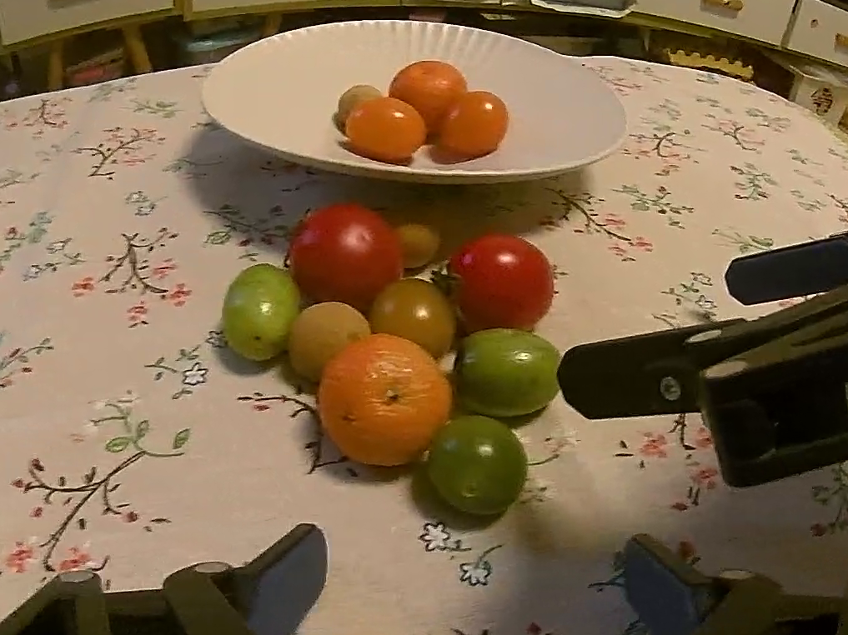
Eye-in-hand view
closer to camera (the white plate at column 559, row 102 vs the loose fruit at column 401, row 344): loose fruit
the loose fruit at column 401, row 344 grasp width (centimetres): 3.6
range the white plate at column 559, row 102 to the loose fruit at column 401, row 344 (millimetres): 210
